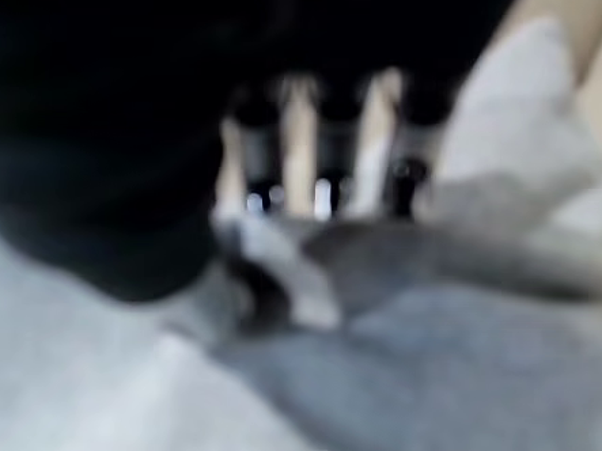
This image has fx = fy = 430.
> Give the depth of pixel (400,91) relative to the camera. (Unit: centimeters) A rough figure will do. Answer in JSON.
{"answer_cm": 10}
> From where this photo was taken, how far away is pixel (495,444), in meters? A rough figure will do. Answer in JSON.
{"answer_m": 0.11}
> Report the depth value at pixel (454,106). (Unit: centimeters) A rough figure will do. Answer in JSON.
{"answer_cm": 10}
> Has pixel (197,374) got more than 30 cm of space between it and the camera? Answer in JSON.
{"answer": false}
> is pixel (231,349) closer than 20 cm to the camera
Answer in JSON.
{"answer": true}
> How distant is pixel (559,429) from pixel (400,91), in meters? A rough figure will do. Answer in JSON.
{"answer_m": 0.10}
